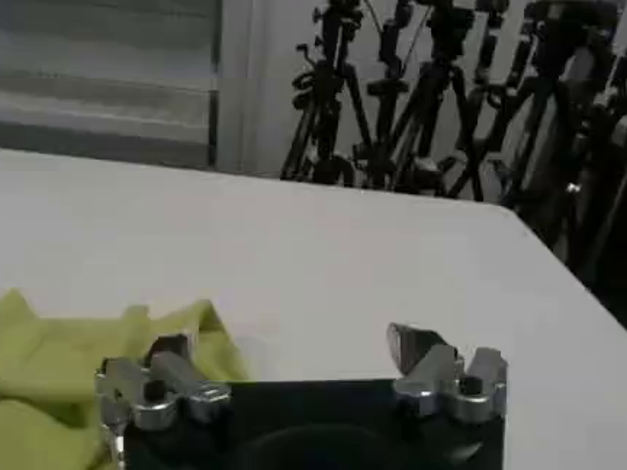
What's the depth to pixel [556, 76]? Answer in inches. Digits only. 46.8
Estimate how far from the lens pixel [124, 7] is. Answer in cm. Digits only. 130.9
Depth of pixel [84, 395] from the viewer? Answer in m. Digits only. 0.270
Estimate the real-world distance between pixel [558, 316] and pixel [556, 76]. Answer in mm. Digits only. 961
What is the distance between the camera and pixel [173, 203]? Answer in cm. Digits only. 53.9
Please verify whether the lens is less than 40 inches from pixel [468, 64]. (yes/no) no
